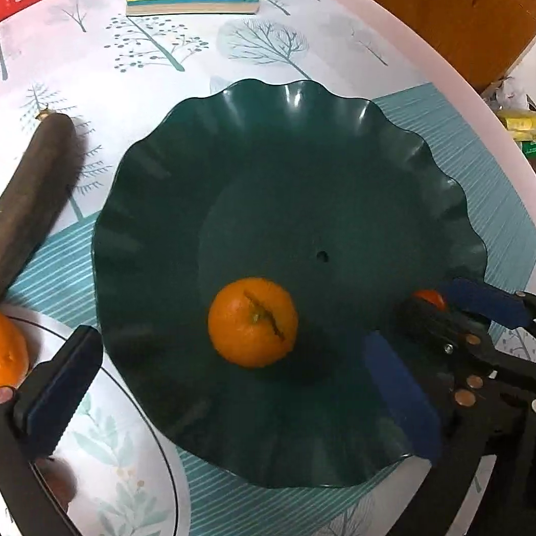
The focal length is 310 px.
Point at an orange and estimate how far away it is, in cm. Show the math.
Location: (252, 322)
Endpoints: (210, 338), (295, 308)
Size in the image = √((295 − 210)² + (338 − 308)²) = 90 px
Physical size ≈ 3.8 cm
Depth = focal length × physical size / size in the image = 310 × 3.8 / 90 = 13.1 cm
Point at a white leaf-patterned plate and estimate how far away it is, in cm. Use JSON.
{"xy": [129, 481], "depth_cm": 11.9}
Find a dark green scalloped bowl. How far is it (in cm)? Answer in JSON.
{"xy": [282, 98], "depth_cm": 19.1}
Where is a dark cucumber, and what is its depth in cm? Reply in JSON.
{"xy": [12, 221], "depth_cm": 13.0}
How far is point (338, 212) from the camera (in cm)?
18.2
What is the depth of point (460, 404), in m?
0.06
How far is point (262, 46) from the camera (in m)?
0.25
